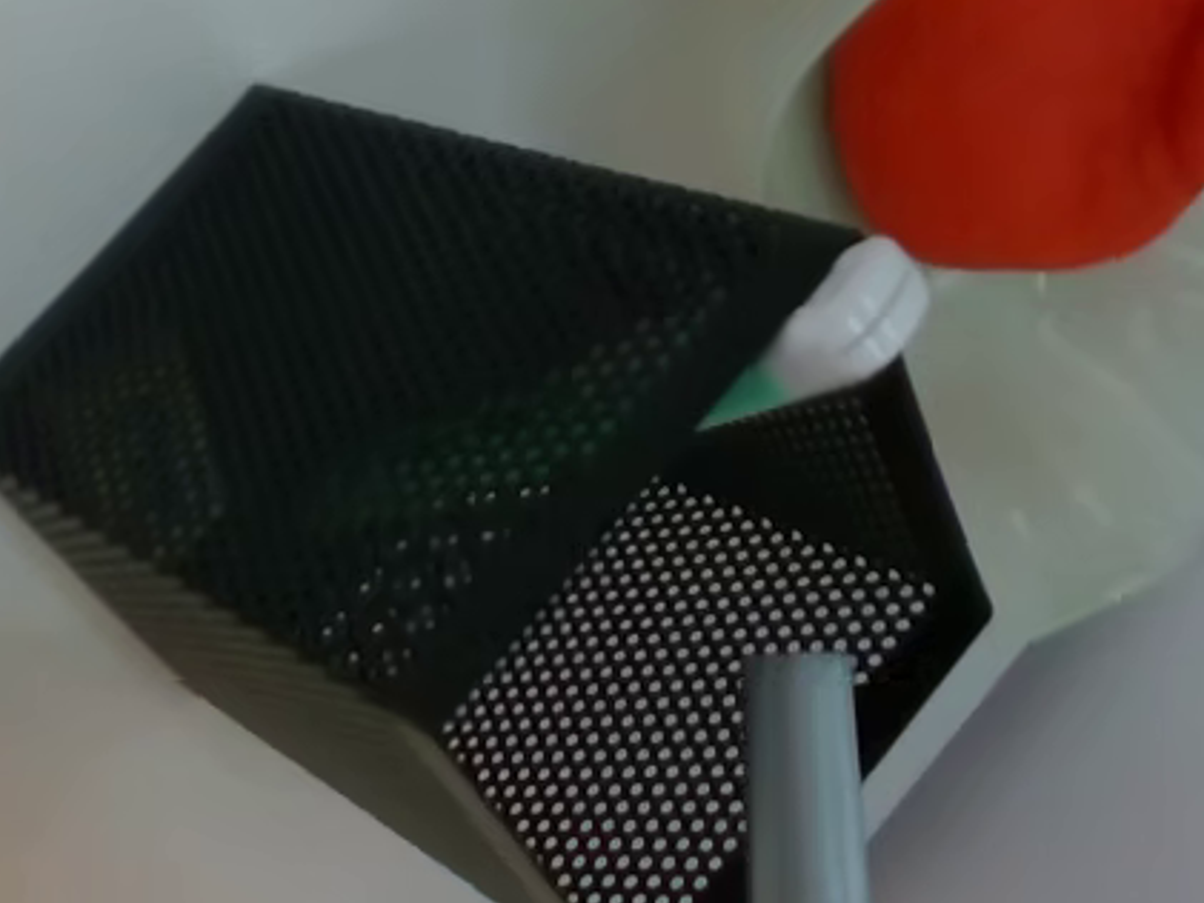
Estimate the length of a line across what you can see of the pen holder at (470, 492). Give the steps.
Actual size: about 12.8 cm
Opposite edges: (157, 189), (900, 733)
Size in the image = sqrt((900 - 157)^2 + (733 - 189)^2) = 921 px
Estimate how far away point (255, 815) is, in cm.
31.0
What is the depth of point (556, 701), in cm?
25.2
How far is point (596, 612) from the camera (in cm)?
25.8
